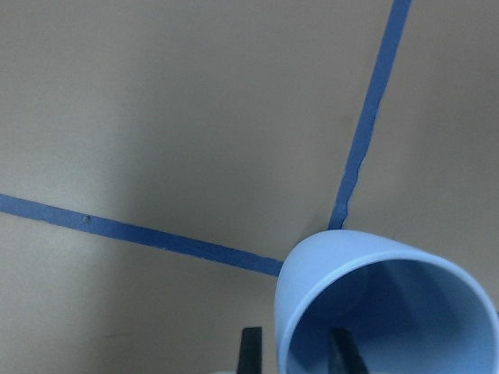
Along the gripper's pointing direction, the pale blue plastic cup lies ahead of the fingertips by 1.4 inches.
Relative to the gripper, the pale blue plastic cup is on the right.
